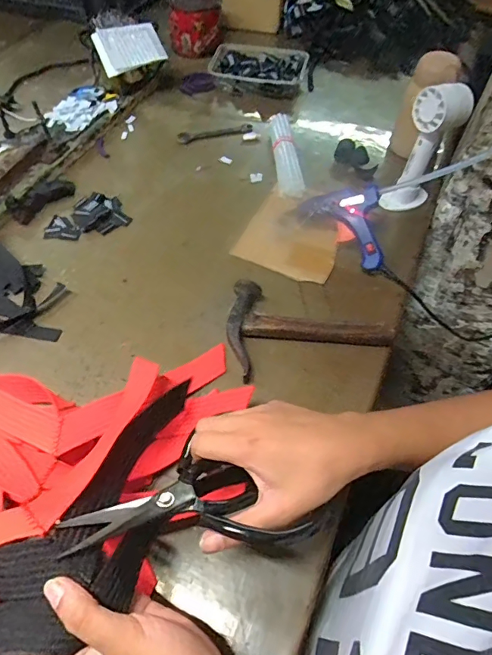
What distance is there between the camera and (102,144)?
0.713m

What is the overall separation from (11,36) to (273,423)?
117.0 cm

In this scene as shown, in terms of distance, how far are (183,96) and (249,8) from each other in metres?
0.283

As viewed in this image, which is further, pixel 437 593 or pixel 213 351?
pixel 213 351

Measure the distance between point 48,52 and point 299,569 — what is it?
1.196m

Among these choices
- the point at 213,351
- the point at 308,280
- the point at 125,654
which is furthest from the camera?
the point at 308,280

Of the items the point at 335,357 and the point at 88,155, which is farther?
the point at 88,155

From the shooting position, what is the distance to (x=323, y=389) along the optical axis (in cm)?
49.3

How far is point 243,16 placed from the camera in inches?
36.06

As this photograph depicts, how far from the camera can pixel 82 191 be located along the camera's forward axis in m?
0.651

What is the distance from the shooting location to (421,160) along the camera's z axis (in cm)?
60.9

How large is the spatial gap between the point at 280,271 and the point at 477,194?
260 mm

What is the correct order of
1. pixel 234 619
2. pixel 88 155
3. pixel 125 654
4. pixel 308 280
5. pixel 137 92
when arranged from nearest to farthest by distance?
pixel 125 654
pixel 234 619
pixel 308 280
pixel 88 155
pixel 137 92

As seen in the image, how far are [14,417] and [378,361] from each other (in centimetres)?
37.9

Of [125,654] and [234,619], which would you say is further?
[234,619]

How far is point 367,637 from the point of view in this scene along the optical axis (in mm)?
266

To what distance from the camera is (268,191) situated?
0.653 meters

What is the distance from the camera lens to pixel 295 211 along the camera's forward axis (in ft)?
1.960

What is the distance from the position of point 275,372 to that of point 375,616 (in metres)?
0.261

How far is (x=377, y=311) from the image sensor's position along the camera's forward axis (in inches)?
21.34

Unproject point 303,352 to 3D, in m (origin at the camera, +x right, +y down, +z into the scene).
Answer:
(0.066, 0.029, 0.501)

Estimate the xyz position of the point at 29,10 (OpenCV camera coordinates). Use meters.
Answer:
(-0.483, -0.710, 0.985)

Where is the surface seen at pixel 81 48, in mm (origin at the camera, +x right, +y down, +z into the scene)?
(-375, -635, 1003)
